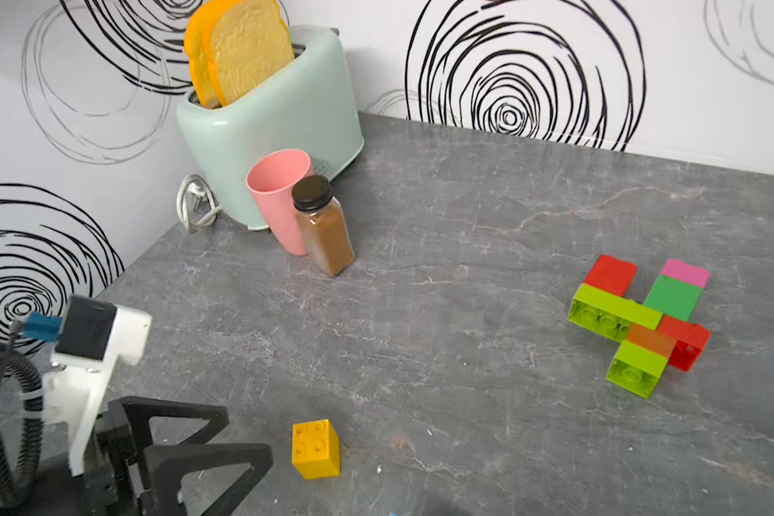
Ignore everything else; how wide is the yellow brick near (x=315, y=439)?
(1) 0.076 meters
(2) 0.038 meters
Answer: 2
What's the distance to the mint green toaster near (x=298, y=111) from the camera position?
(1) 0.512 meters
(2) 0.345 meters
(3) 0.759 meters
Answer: 1
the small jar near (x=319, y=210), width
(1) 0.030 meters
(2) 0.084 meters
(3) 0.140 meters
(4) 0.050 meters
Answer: 4
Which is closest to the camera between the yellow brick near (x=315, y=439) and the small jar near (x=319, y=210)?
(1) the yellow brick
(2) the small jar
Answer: 1
